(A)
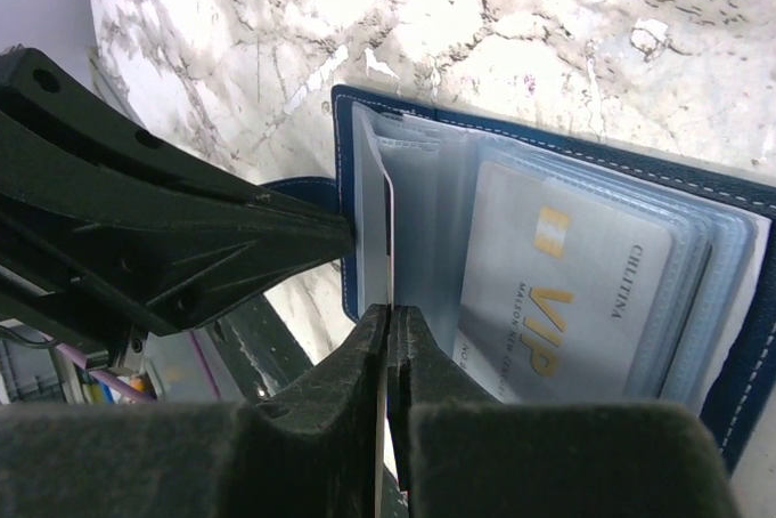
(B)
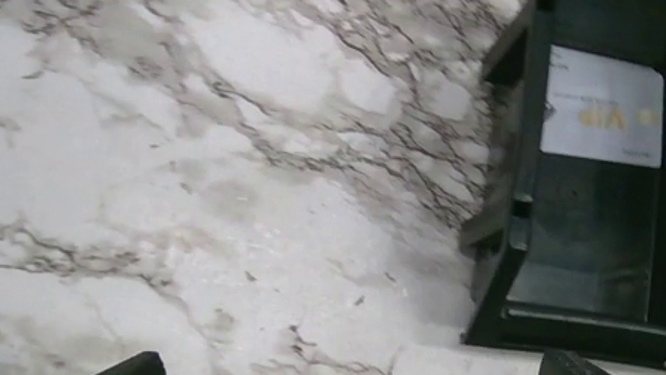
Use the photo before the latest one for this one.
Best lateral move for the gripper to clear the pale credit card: left.
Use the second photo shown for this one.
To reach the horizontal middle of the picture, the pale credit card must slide left.
